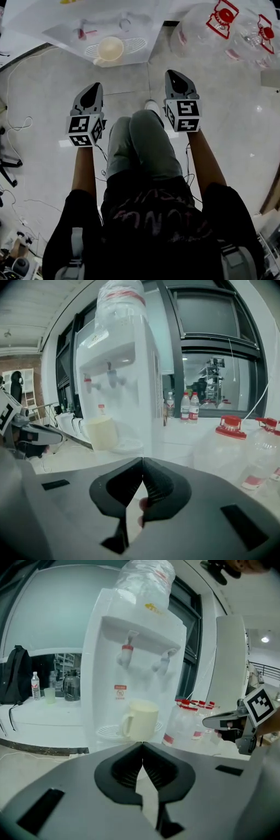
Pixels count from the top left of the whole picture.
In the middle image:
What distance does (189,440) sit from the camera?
464mm

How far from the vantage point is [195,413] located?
1.649ft

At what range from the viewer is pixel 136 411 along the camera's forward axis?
9.51 inches

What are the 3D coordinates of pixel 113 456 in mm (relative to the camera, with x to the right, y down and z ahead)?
(-106, 146, 312)

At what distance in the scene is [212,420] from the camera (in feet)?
1.805

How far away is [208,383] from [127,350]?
818 millimetres

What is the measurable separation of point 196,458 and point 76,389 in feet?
6.105

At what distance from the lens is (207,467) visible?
0.257 m

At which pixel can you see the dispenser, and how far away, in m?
(120,357), 0.191 m

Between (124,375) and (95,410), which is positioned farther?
(95,410)

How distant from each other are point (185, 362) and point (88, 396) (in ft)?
2.673

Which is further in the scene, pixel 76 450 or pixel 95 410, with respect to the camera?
pixel 76 450

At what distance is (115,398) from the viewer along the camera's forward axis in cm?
26.2

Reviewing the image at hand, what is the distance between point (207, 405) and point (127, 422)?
822mm

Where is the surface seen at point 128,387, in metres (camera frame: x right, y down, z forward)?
(-0.035, -0.094, 0.229)

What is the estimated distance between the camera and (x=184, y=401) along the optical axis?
1.714 ft

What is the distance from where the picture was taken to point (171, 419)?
68.5cm

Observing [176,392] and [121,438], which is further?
[176,392]
